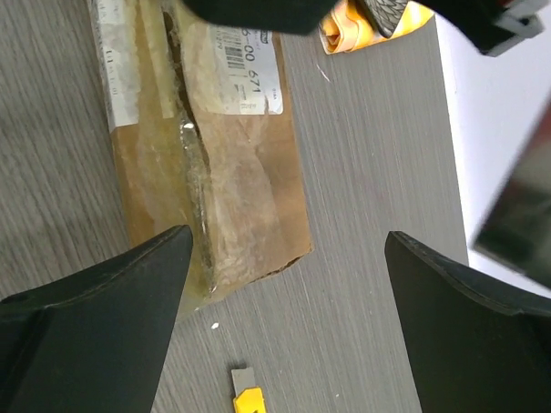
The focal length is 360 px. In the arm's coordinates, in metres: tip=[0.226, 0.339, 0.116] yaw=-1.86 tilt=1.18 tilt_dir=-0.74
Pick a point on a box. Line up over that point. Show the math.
Box: at (197, 92)
Going straight down, the gripper lands at: (246, 236)
Error right in the picture ~ -0.030 m
Error up in the picture ~ 0.060 m
Picture right, in the arm's axes = (cos(yaw), sin(yaw)) = (cos(-1.86), sin(-1.86)) = (-0.285, -0.958)
Picture up, in the arm's axes = (-sin(yaw), cos(yaw)) = (0.958, -0.285)
Move = error right * picture right + error up * picture up = -0.030 * (-0.285, -0.958) + 0.060 * (0.958, -0.285) = (0.066, 0.012) m
Goal = tip + move = (0.226, 0.339) + (0.066, 0.012) = (0.292, 0.351) m
Length of the move = sqrt(0.066**2 + 0.012**2) = 0.067 m
Lined up before moving (within 0.02 m)? 0.067 >= 0.02, so no
